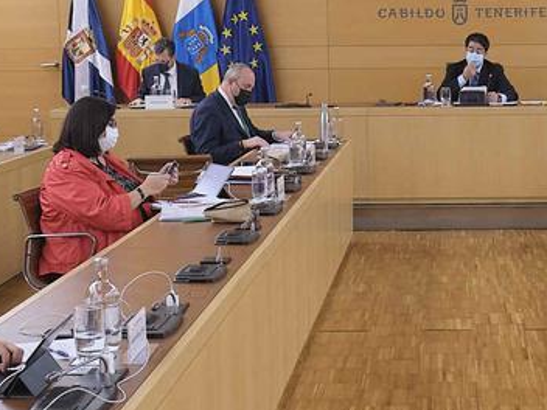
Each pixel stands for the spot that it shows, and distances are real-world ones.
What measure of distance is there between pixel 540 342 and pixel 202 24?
19.9 feet

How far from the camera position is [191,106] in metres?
10.8

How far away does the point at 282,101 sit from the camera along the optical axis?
12.1 metres

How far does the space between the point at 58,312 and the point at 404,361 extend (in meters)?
2.74

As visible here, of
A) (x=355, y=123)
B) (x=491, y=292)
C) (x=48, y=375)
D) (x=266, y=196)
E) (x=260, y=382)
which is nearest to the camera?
(x=48, y=375)

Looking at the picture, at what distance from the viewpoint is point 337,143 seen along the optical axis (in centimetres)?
902

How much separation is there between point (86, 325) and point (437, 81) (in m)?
8.78

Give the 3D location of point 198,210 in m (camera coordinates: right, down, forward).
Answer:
(-0.33, 0.03, 5.99)

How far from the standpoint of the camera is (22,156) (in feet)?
29.5

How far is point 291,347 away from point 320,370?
39cm

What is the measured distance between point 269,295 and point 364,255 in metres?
4.20

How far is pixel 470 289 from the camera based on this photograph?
317 inches

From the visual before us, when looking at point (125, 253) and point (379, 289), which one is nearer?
point (125, 253)

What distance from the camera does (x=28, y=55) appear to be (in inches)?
489

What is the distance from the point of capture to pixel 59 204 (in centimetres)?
608

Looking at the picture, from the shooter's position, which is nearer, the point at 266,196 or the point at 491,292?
the point at 266,196

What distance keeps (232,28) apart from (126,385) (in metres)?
8.89

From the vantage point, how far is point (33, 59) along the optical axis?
12.4 metres

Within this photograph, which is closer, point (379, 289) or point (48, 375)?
point (48, 375)

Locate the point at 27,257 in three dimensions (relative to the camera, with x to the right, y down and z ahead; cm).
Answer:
(-113, 25, 636)

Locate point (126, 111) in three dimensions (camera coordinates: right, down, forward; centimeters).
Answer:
(-113, -74, 1056)

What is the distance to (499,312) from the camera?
737cm

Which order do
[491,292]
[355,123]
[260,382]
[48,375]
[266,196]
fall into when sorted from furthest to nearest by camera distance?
[355,123], [491,292], [266,196], [260,382], [48,375]
